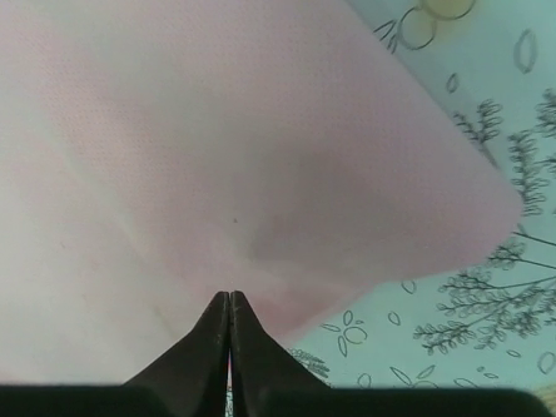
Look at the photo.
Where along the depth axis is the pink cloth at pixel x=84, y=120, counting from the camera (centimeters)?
15.5 centimeters
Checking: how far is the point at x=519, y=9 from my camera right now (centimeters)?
12.5 centimeters
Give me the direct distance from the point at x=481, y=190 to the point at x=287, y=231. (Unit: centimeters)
5.9 centimeters
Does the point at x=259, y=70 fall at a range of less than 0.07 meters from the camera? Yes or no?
no
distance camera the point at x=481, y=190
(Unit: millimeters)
147 millimeters
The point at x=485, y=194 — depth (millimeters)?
148 millimeters
